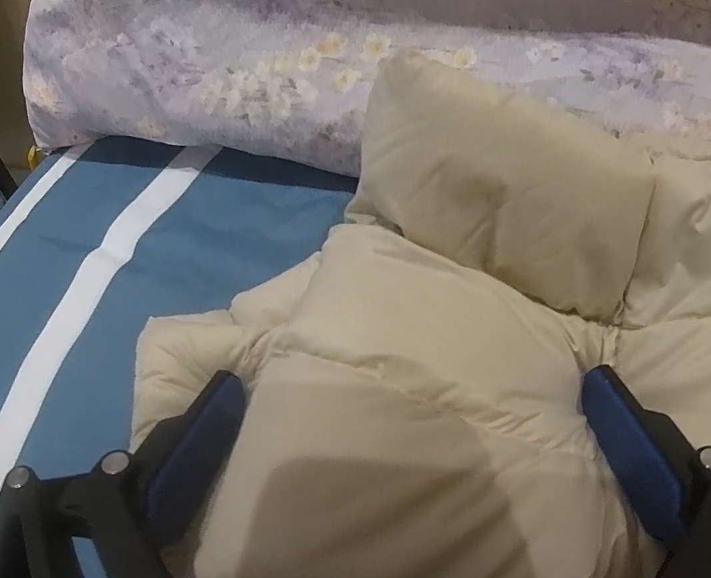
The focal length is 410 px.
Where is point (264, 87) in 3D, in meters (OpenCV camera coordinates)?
(-0.040, -0.082, 0.153)

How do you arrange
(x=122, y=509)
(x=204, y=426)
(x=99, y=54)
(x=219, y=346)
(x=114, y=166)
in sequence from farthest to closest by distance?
1. (x=114, y=166)
2. (x=99, y=54)
3. (x=219, y=346)
4. (x=204, y=426)
5. (x=122, y=509)

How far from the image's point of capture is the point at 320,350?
0.089m

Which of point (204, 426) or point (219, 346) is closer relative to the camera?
point (204, 426)

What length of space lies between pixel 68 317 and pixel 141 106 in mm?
110

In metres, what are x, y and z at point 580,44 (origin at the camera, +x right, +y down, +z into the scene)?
(0.079, -0.089, 0.114)

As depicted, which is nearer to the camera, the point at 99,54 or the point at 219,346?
the point at 219,346

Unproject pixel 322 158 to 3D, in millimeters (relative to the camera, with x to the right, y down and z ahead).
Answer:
(-14, -53, 163)

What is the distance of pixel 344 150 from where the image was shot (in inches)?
6.10

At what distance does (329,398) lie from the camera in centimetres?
8.3

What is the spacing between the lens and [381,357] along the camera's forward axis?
0.285ft

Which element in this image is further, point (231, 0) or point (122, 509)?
point (231, 0)

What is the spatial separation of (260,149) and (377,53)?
66 millimetres

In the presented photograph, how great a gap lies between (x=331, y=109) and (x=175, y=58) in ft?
0.291

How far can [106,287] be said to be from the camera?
162 millimetres

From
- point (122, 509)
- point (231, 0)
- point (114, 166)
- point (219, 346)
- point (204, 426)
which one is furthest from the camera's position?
point (114, 166)

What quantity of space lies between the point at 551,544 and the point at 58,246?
249mm

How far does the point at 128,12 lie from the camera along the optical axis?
15.3cm

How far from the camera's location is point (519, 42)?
0.403 feet

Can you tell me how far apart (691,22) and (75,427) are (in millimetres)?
276

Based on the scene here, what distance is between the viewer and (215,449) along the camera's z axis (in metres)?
0.090

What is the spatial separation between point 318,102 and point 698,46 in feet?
0.500

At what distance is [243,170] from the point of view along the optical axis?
0.194 metres
